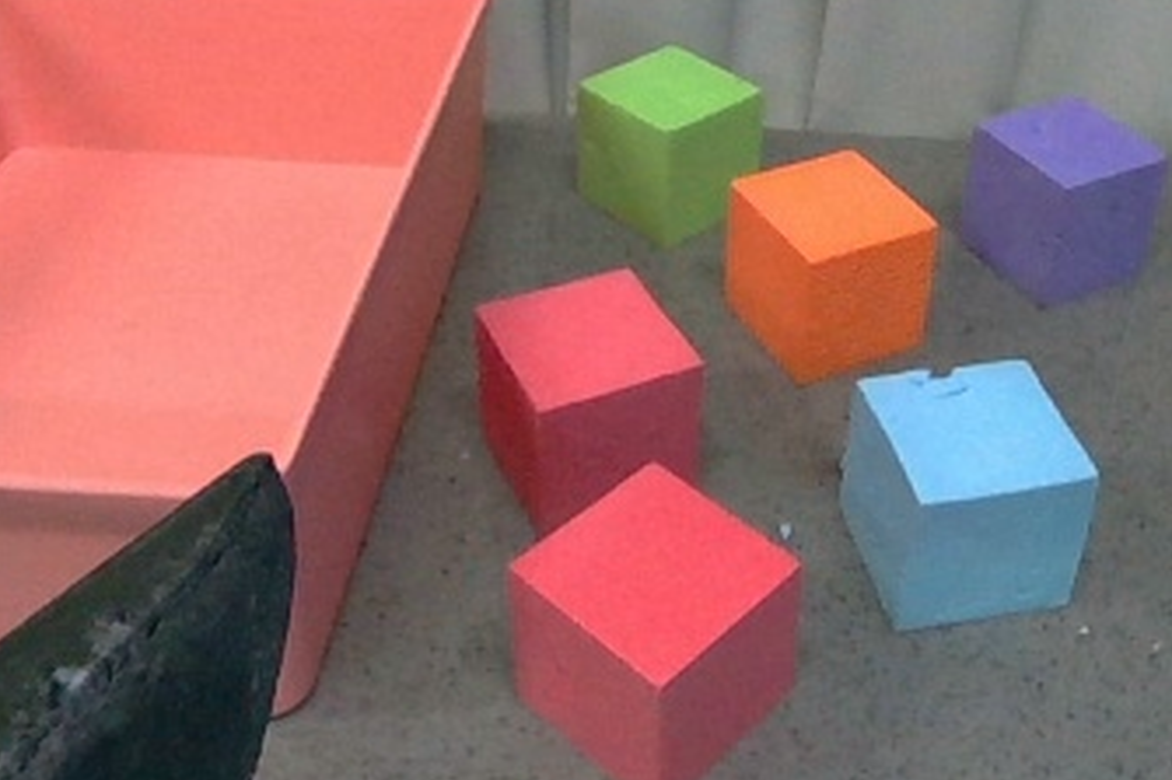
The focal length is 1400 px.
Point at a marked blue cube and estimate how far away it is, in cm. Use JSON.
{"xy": [967, 480], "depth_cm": 42.2}
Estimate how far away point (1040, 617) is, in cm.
45.7
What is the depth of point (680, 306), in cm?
59.1
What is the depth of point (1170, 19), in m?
0.677
